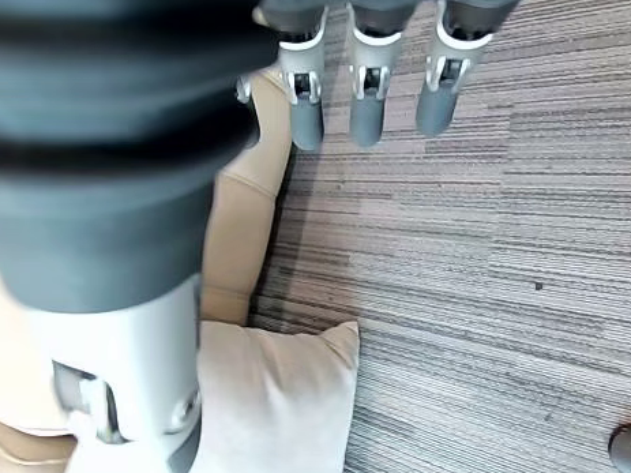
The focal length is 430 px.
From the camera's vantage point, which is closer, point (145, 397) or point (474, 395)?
point (145, 397)

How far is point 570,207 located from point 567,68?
0.213 m

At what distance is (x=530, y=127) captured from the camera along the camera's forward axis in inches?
26.82

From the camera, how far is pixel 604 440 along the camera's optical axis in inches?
22.52

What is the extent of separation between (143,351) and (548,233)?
673 millimetres

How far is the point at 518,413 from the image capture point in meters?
0.619

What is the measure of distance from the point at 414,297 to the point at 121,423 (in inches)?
26.11

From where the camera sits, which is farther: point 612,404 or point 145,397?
point 612,404

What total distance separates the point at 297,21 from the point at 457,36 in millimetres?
46

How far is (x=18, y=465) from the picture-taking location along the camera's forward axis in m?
0.502

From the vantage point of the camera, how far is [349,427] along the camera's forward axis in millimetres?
666

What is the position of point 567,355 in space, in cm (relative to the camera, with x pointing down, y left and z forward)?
(15.7, -33.3, 60.7)

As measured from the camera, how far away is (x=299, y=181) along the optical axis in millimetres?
868

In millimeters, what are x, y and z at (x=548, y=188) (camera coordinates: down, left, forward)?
(-70, -335, 655)

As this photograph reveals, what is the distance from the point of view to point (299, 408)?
56.8cm

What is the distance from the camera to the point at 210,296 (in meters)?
0.672

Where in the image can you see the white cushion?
(255, 427)

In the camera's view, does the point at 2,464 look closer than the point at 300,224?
Yes
